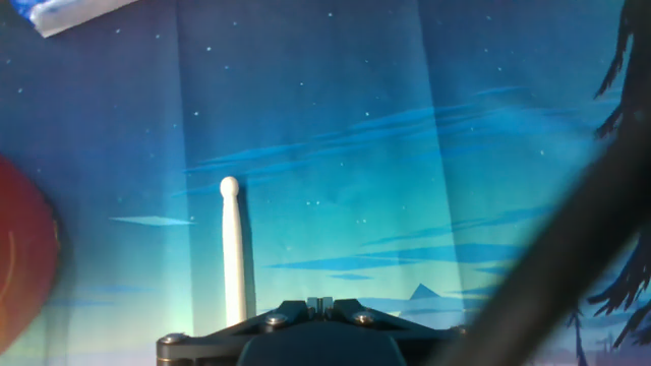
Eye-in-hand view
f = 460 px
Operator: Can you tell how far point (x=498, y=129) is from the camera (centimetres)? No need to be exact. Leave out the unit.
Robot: 42
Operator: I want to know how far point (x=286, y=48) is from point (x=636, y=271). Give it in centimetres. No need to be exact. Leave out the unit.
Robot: 37
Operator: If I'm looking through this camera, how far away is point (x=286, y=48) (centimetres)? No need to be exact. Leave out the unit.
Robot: 41
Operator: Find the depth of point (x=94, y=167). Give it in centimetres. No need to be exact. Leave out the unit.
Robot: 38
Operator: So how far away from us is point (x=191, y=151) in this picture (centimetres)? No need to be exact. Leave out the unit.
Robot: 39
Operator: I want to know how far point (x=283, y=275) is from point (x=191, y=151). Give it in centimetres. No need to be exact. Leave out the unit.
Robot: 13
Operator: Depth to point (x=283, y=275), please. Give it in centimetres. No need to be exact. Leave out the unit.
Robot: 38
